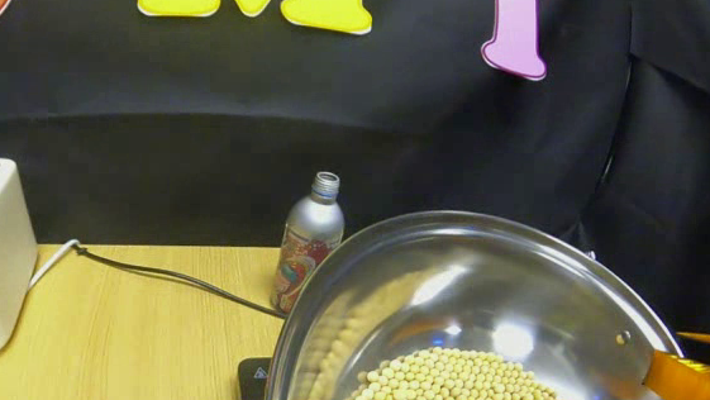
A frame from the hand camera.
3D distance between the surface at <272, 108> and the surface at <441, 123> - 29.9cm
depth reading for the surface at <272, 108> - 59.5cm
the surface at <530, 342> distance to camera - 25.0cm
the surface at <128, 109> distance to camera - 49.4cm
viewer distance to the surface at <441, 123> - 71.0cm
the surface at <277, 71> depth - 57.7cm
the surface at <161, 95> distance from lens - 51.1cm
